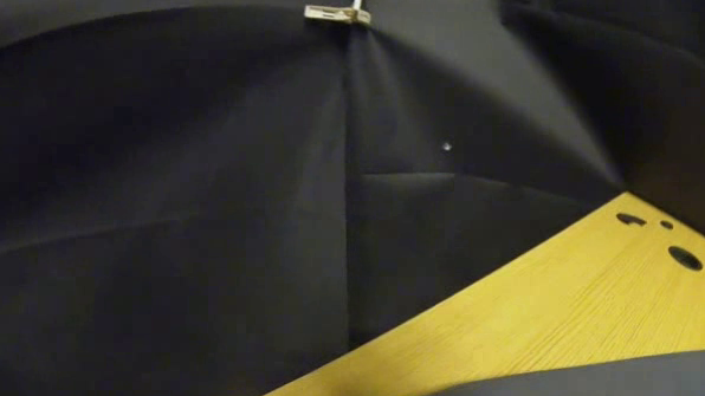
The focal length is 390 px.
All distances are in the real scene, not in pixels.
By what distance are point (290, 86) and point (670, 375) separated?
562 mm

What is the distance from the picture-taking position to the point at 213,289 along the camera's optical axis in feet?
1.776

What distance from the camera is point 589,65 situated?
0.457 metres

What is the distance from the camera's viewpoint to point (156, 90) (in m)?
0.427

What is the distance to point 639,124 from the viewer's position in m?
0.431

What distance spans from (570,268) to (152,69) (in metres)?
0.550

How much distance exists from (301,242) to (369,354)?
0.362 metres

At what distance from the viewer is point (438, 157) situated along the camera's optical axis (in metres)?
0.592

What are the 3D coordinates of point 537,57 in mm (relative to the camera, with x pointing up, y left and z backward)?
(269, -272, -512)

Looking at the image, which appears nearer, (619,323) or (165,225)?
(619,323)

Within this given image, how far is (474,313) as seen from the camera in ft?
0.869

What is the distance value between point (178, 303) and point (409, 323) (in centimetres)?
42.0

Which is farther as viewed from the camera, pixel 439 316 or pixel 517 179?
pixel 517 179

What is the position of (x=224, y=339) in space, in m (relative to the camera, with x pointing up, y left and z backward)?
(-0.253, 0.223, -0.564)

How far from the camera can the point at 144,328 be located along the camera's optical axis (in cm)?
50.7

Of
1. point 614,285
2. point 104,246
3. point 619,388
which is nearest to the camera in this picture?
point 619,388

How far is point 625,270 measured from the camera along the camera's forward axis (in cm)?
31.7

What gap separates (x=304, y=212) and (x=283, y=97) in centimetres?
19.4

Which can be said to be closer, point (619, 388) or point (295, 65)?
point (619, 388)

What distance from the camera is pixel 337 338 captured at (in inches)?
24.91

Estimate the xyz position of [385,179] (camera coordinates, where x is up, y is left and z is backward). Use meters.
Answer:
(0.034, -0.049, -0.585)

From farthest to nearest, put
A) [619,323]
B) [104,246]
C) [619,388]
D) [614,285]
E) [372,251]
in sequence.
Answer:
[372,251], [104,246], [614,285], [619,323], [619,388]

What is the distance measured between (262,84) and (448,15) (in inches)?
11.81
